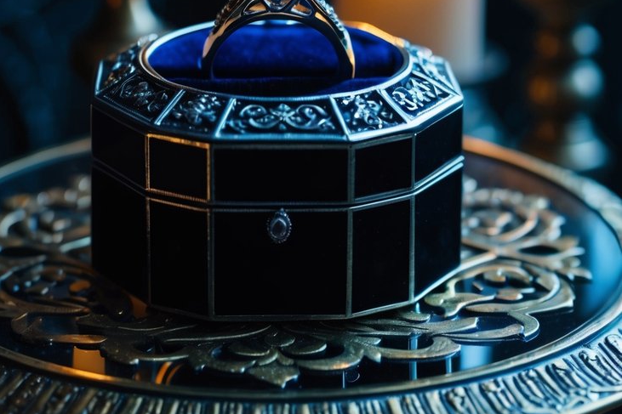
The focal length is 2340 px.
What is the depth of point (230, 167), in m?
0.335
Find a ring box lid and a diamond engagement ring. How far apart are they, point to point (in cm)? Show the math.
Ring box lid: at (277, 87), depth ≈ 35.0 cm
Diamond engagement ring: at (276, 3), depth ≈ 34.8 cm
Gap across the image ≈ 1.2 cm
Depth gap = 35.0 - 34.8 = 0.2 cm
Distance = √(gap across the image² + depth gap²) = √(1.2² + 0.2²) = 1.2 cm
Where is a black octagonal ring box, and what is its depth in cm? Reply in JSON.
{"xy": [275, 173], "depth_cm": 33.5}
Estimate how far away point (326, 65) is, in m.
0.356
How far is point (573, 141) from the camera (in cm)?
47.6
